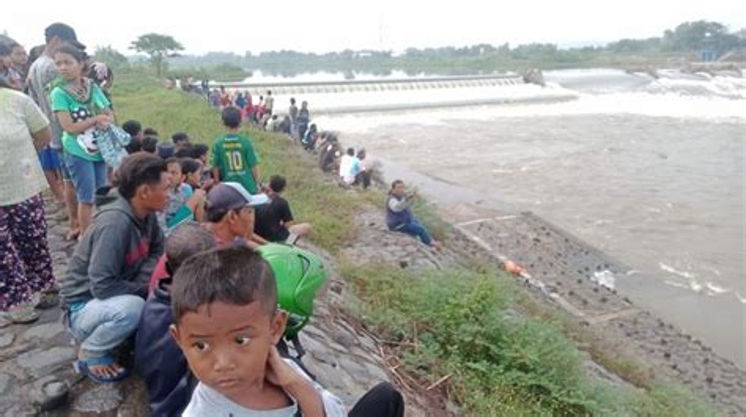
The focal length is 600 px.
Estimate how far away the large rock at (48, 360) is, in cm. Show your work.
Endpoints: (16, 363), (74, 352)
Actual span: about 31.5 cm
Apparent span = sqrt((74 - 16)^2 + (363 - 352)^2) = 59 px
Depth = focal length * actual span / apparent span = 600 * 31.5 / 59 = 320.3 cm
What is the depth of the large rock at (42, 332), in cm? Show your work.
Endpoints: (23, 336), (64, 327)
Actual span: about 23.9 cm
Apparent span = sqrt((64 - 23)^2 + (336 - 327)^2) = 42 px
Depth = focal length * actual span / apparent span = 600 * 23.9 / 42 = 341.4 cm
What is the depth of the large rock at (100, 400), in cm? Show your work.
Endpoints: (72, 405), (123, 395)
Actual span: about 24.5 cm
Apparent span = sqrt((123 - 72)^2 + (405 - 395)^2) = 52 px
Depth = focal length * actual span / apparent span = 600 * 24.5 / 52 = 282.7 cm
